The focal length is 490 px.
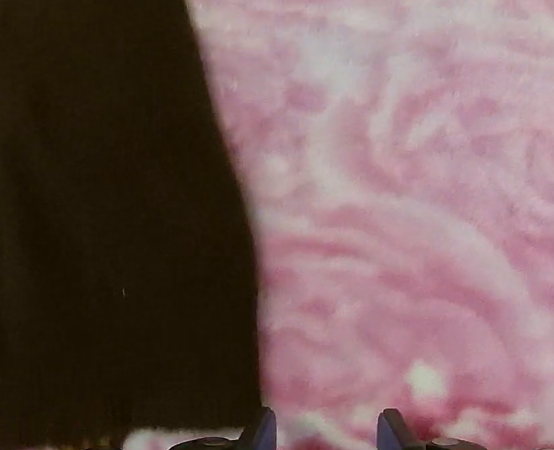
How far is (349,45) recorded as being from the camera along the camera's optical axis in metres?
0.204

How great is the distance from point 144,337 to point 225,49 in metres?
0.139

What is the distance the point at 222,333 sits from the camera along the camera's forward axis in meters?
0.193

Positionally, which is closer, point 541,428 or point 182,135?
point 541,428

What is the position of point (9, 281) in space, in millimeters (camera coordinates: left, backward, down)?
(145, -230, 26)

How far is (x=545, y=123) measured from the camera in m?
0.174

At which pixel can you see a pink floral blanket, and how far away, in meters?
(495, 173), 0.177 meters

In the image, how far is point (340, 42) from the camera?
0.675ft

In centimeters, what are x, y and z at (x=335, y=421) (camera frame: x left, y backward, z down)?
(-2.2, -17.4, 7.6)

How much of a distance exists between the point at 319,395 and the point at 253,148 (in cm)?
10.7

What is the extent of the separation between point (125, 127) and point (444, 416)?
19.4 cm

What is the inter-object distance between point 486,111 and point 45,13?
10.65 inches

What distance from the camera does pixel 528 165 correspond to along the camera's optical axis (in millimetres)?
173

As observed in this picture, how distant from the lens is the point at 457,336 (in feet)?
0.555

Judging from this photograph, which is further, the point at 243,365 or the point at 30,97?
the point at 30,97

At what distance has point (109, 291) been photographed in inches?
8.29

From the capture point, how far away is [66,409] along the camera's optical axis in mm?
206

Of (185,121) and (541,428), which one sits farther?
(185,121)
